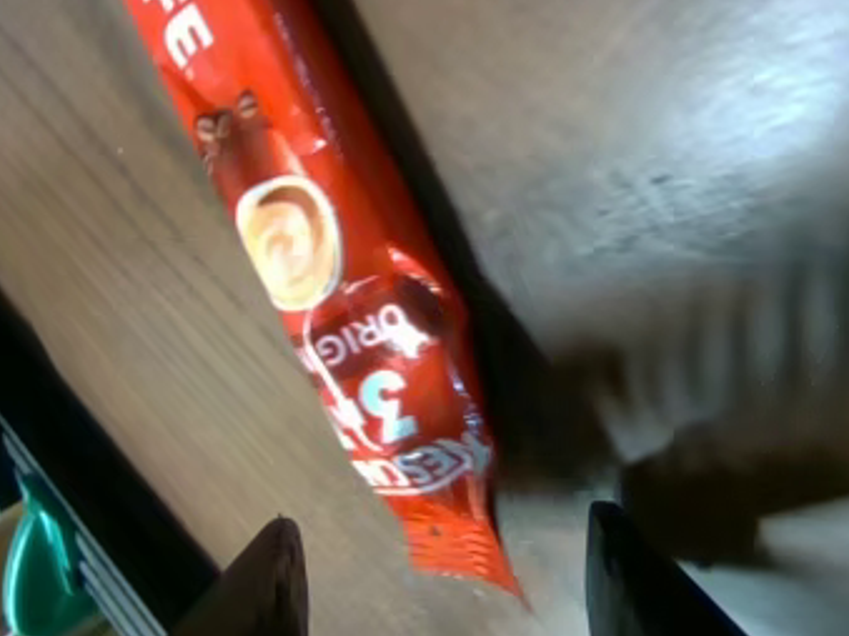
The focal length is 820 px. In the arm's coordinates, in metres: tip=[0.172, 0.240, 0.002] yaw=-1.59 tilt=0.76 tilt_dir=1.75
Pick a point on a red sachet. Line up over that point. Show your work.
Red sachet: pixel (329, 226)
Where the gripper would land: (493, 519)
Offset right in the image ≈ -0.024 m
Offset up in the image ≈ 0.035 m
Image right, in the arm's axes = (cos(yaw), sin(yaw)) = (cos(-1.59), sin(-1.59)) = (-0.019, -1.000)
Image up, in the arm's axes = (-sin(yaw), cos(yaw)) = (1.000, -0.019)
Move = offset right × image right + offset up × image up = -0.024 × (-0.019, -1.000) + 0.035 × (1.000, -0.019) = (0.035, 0.023) m
New position = tip + move = (0.172, 0.240) + (0.035, 0.023) = (0.207, 0.263) m
Distance to move = √(0.035² + 0.023²) = 0.042 m
Lined up before moving (within 0.02 m)? 0.042 ≥ 0.02, so no
